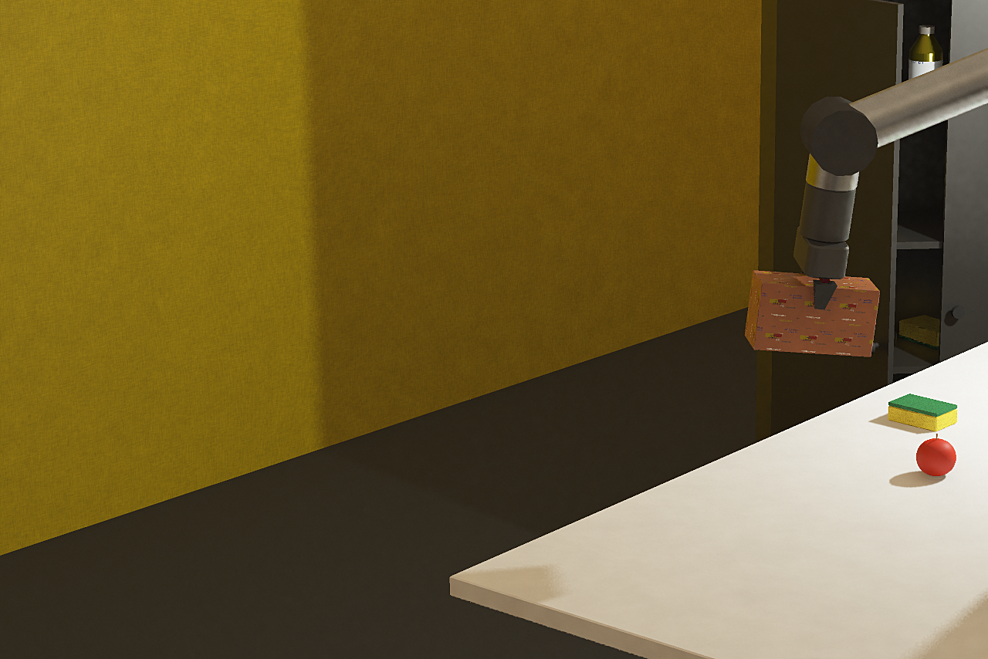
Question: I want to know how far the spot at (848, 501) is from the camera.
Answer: 3.69 m

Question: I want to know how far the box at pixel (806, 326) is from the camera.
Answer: 3.57 m

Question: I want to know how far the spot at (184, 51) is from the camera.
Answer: 5.67 m

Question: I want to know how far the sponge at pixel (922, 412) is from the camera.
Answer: 4.00 m

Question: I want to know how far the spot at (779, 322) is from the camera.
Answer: 3.57 m

